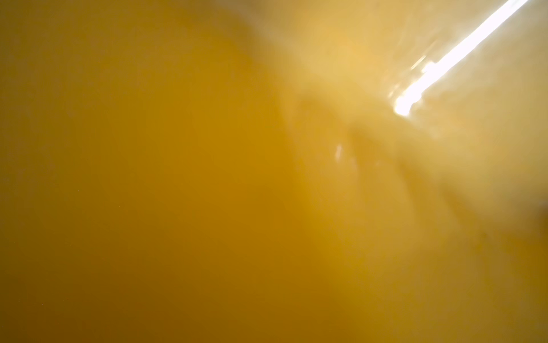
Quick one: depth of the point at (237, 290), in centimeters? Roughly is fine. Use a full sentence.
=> The point at (237, 290) has a depth from the camera of 2 centimeters.
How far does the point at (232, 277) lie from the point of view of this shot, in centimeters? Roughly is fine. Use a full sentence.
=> Measured from the camera, the point at (232, 277) is 2 centimeters away.
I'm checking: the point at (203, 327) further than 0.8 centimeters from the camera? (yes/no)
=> yes
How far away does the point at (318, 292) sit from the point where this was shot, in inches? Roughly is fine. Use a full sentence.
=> The point at (318, 292) sits 1 inch from the camera.
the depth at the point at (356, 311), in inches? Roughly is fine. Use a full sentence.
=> From the lens, the point at (356, 311) is about 1 inch away.
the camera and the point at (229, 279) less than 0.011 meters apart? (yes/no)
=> no
